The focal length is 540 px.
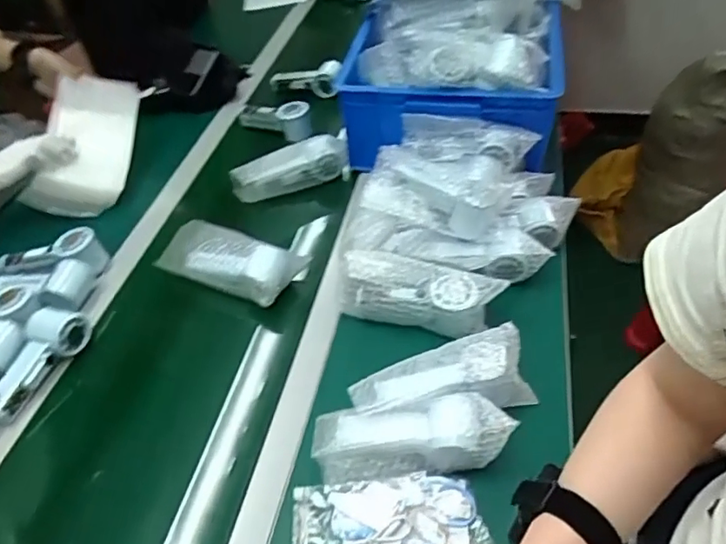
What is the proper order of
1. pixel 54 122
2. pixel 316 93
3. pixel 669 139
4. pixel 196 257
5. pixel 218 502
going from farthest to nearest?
pixel 669 139
pixel 316 93
pixel 54 122
pixel 196 257
pixel 218 502

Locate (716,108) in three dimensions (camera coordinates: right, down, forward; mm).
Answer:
(882, -410, 1358)

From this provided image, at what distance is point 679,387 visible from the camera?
0.371m

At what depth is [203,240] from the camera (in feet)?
2.650

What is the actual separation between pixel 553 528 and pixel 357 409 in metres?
0.269

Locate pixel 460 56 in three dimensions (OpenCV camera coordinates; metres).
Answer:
(0.139, -0.307, 0.775)

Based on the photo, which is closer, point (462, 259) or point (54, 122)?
point (462, 259)

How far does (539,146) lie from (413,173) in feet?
0.613

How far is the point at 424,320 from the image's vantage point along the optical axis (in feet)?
2.292

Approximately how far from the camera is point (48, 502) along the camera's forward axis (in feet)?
2.427

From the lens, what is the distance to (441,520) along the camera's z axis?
0.545 m

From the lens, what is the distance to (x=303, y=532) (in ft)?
1.823

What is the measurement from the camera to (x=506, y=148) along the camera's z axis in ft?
2.574

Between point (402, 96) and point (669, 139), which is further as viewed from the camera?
point (669, 139)

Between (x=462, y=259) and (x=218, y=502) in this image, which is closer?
(x=218, y=502)

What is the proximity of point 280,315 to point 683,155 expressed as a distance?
1296 mm

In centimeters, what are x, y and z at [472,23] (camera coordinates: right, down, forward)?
(16.6, -37.7, 82.4)

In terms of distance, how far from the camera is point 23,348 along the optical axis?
0.710 meters

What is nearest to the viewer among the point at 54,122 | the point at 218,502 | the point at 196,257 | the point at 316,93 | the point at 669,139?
the point at 218,502

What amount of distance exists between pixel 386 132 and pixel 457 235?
0.765 ft

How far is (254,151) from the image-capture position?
109.8cm

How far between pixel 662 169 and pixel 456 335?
1174mm

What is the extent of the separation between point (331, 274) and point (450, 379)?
21.6 cm
